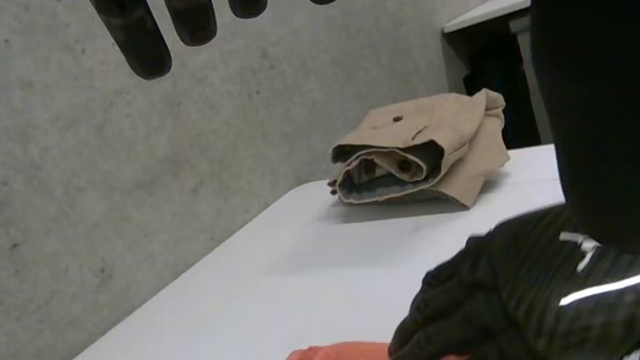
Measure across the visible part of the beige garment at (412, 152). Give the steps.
True span ≈ 23.4 cm
Edge pixels: (332, 160), (503, 145)
Span in pixels = √((503 − 332)² + (160 − 145)²) = 172 px
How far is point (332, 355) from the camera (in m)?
0.368
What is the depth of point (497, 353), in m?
0.215
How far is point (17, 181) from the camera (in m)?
0.606
